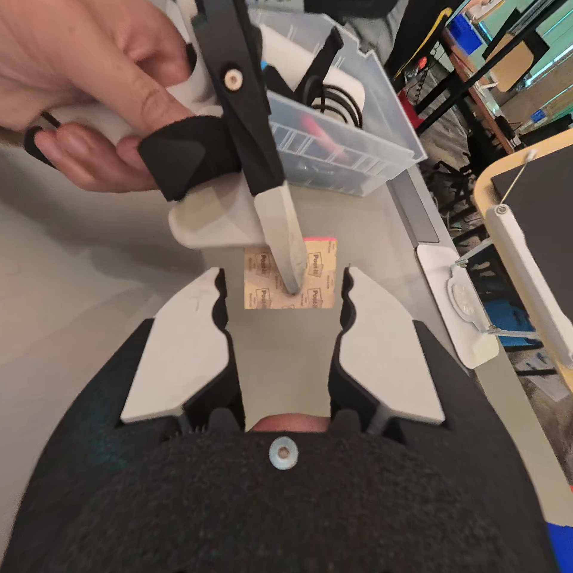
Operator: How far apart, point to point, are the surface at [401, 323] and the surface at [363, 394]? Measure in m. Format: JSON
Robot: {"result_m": 0.035}
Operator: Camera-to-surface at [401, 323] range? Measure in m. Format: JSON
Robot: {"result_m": 0.088}
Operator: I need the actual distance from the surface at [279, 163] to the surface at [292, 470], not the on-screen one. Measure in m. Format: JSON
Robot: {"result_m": 0.097}
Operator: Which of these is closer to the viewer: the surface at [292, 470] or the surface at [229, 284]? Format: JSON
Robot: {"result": "surface at [292, 470]"}
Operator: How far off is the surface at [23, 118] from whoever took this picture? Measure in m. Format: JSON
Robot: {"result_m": 0.114}
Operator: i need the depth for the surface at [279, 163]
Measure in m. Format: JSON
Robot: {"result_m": 0.095}
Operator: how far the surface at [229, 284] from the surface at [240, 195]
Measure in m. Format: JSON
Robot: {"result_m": 0.129}
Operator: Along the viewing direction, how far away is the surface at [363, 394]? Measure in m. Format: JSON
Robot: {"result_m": 0.065}
